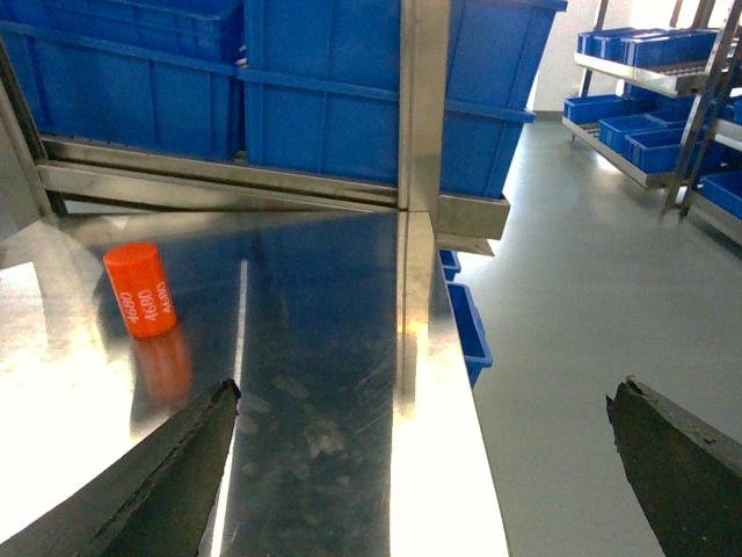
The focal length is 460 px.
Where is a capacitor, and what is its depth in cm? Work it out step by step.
Position in the image: (142, 290)
Edge pixels: (127, 244), (157, 334)
Apparent span = sqrt((157 - 127)^2 + (334 - 244)^2) = 95 px
True span ≈ 9.2 cm
Depth = focal length * true span / apparent span = 460 * 9.2 / 95 = 44.5 cm
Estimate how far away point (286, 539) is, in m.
0.28
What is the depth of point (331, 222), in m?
0.72
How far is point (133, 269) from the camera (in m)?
0.42
